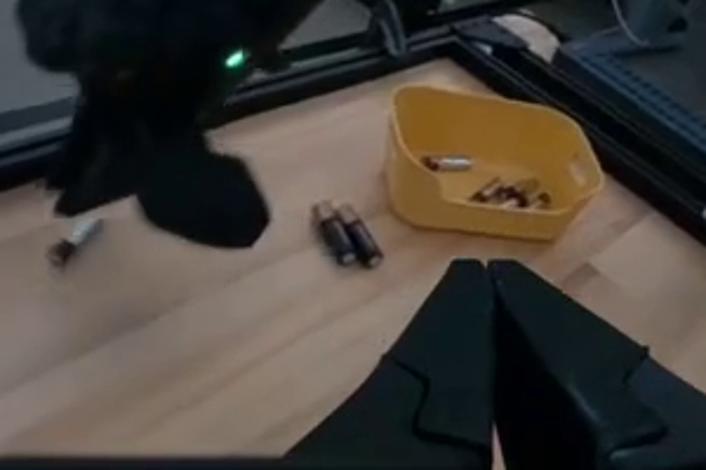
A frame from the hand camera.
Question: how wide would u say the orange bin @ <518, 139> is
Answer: 160 mm

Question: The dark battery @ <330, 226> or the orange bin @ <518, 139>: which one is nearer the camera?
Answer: the dark battery

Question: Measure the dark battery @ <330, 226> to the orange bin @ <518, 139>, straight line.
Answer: 183 mm

